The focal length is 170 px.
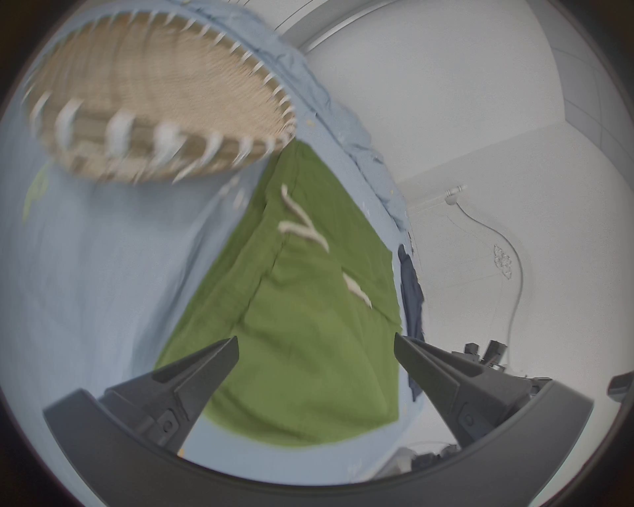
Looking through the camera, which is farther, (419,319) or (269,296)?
(419,319)

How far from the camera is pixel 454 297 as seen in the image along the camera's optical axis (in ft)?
2.61

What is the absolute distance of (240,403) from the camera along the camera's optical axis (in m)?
0.10

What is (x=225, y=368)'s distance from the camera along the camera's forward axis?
71 mm

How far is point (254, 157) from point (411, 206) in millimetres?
1545

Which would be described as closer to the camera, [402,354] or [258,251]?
[402,354]

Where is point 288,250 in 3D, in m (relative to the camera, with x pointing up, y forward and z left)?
(0.004, 0.167, 0.029)

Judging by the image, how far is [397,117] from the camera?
3.878 feet

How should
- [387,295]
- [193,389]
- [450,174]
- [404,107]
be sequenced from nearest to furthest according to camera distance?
[193,389], [387,295], [404,107], [450,174]

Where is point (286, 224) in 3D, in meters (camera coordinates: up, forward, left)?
(0.030, 0.173, 0.032)

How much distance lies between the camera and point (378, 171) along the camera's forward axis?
69.3 cm

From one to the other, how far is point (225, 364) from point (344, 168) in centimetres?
53.1

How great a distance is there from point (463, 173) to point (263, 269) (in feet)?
6.13

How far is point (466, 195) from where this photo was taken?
103.0 cm

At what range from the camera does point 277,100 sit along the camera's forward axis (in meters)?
0.18

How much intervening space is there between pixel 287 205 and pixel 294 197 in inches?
0.82

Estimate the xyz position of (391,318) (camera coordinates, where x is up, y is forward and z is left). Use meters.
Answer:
(-0.161, 0.390, -0.185)

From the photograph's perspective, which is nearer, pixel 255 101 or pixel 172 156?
pixel 172 156

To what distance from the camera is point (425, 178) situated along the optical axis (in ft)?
4.86

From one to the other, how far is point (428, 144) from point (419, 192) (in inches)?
19.68

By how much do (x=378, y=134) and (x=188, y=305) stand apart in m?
1.81

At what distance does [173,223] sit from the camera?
112 millimetres

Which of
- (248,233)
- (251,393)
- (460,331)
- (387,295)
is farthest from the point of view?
(460,331)
